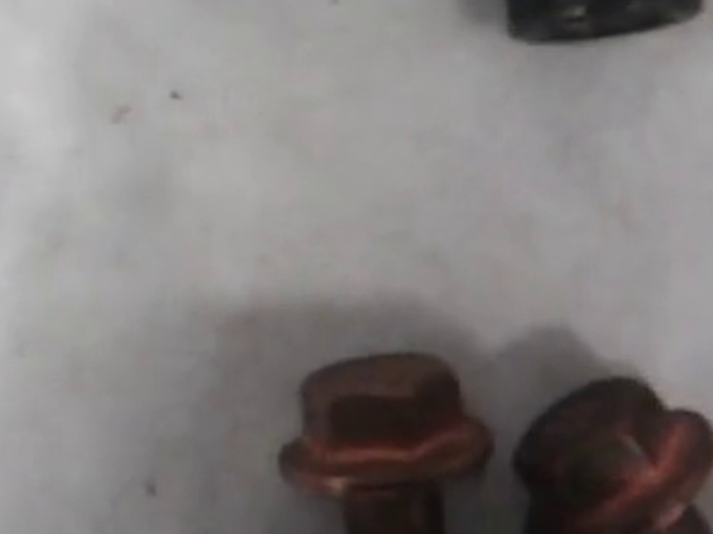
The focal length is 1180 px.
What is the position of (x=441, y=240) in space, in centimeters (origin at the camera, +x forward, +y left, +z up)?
(12.5, -0.9, 0.3)

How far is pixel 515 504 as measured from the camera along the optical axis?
12.7 centimetres

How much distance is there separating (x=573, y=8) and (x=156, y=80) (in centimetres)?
4.2

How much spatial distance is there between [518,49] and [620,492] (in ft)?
0.153

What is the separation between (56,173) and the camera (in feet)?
0.402

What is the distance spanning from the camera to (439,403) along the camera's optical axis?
4.51 inches

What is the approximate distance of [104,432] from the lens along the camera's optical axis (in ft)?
0.409

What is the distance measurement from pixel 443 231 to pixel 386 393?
0.069ft

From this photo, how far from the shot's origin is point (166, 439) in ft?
0.410

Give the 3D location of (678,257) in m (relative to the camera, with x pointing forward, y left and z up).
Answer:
(0.127, -0.035, 0.001)

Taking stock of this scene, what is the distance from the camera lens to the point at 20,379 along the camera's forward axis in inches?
4.87

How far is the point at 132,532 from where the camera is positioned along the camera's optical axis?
12.6 centimetres

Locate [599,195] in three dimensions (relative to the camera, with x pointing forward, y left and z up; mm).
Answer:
(126, -26, 8)

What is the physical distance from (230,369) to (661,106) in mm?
53

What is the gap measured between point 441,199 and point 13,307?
0.151 ft

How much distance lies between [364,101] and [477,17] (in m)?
0.014

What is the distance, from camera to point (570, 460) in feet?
0.371

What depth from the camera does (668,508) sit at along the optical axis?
0.364 ft
